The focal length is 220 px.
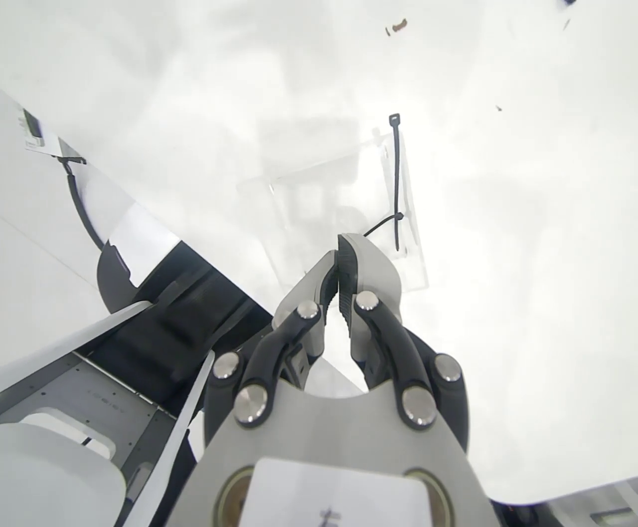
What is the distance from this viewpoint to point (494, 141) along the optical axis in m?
0.14

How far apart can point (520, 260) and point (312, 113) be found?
0.619 feet

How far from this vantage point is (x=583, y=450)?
0.25 metres

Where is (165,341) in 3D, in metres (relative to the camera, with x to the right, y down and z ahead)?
(-0.386, 0.212, 0.496)

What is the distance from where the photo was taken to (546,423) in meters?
0.24

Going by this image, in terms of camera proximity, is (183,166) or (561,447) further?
(561,447)

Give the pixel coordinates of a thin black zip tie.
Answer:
(397, 175)

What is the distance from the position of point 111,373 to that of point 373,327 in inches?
24.52

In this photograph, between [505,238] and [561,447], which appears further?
[561,447]

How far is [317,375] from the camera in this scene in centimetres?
117.9

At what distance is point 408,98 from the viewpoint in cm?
13.9

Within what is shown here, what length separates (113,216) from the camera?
0.90 meters

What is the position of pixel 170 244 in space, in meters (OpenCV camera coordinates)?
(-0.401, -0.006, 0.530)

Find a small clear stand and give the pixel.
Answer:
(322,198)

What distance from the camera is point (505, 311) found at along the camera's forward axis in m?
0.19

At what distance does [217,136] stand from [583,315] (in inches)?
12.64

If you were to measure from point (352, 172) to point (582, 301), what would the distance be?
216mm

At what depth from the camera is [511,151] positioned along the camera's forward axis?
0.15m

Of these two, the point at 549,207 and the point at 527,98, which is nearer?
the point at 527,98
